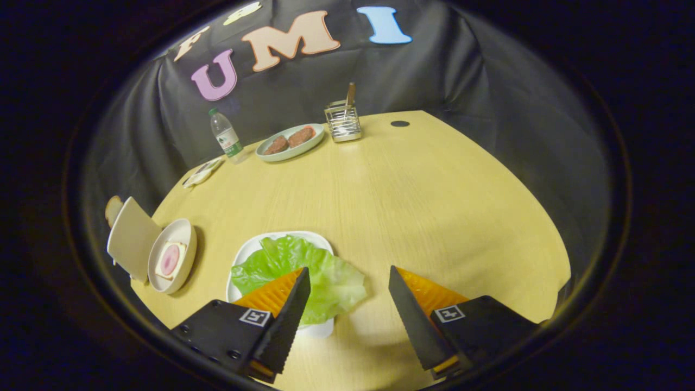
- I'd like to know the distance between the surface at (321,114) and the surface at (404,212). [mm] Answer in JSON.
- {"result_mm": 672}
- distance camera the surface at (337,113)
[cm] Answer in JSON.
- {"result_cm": 39.5}
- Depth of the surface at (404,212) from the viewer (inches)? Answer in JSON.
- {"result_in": 9.3}
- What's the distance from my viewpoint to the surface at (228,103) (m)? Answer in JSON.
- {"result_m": 0.561}
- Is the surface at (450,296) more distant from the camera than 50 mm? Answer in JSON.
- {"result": true}
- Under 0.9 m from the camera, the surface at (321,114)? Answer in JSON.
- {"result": true}
